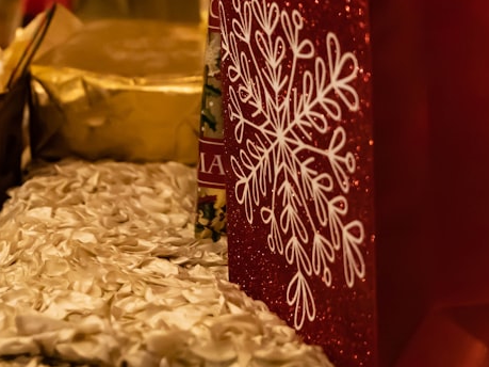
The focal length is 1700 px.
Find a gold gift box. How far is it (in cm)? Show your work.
Position in the image: (119, 93)
Opposite edges: (30, 116), (202, 69)
Size in the image = √((202 − 30)² + (116 − 69)²) = 178 px
True size ≈ 14.5 cm
Depth = focal length × true size ÷ size in the image = 1700 × 14.5 ÷ 178 = 138.5 cm
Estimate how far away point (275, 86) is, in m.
1.029
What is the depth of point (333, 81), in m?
0.971
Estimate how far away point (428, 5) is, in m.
0.952
